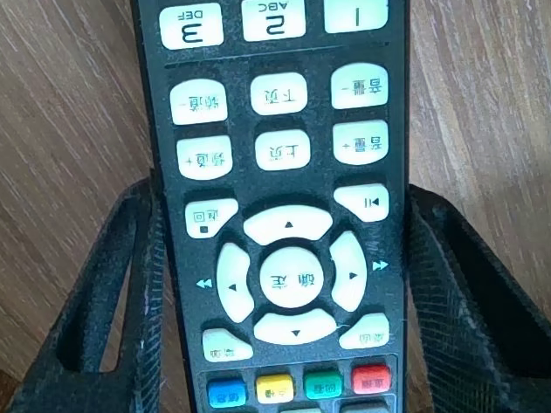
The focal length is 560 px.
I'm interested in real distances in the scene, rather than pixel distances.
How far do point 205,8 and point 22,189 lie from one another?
0.249ft

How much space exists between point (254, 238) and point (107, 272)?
0.089ft

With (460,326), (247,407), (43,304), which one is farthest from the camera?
(43,304)

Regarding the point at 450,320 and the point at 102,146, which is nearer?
the point at 450,320

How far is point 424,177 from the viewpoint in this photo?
0.153 m

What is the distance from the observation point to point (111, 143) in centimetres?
13.5

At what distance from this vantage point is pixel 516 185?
0.521 feet

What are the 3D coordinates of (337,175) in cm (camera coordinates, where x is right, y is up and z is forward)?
(1.1, 0.5, 9.9)

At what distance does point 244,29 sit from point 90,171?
65 mm

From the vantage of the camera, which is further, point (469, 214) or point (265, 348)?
point (469, 214)

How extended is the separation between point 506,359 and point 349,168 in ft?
0.127

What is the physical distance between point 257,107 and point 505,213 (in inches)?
3.82

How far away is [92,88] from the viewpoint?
129 mm

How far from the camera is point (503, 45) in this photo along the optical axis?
0.459 ft

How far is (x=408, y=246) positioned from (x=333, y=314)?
0.019 meters

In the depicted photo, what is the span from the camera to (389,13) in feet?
0.303

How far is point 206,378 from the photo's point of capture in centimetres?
10.8

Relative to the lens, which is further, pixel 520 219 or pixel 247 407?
pixel 520 219

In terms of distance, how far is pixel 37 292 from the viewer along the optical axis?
0.150 m

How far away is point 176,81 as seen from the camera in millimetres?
93

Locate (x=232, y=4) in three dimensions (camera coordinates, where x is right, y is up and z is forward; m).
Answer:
(-0.007, 0.032, 0.090)

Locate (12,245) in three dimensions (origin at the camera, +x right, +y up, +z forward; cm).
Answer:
(-7.0, -1.1, 14.3)

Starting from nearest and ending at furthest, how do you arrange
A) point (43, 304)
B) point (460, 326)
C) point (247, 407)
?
point (460, 326), point (247, 407), point (43, 304)
